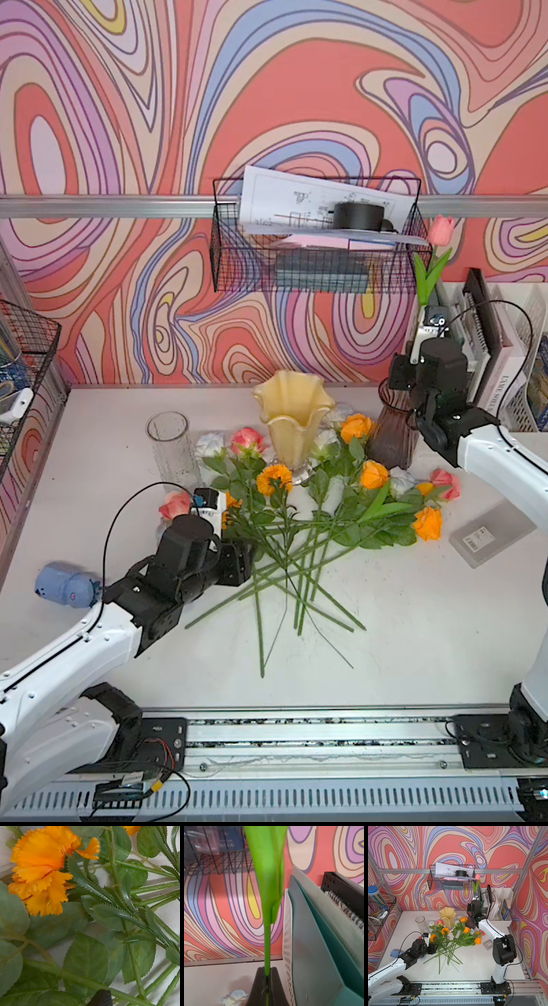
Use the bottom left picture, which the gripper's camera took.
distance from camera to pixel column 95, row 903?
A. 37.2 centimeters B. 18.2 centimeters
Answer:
B.
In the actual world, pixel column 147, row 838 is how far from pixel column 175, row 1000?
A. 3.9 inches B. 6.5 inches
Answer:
B.
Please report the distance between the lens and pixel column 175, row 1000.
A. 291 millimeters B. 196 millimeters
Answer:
B.
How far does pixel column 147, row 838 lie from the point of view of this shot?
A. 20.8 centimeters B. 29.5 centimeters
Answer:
A.
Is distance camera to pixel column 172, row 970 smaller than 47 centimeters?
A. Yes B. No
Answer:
A.
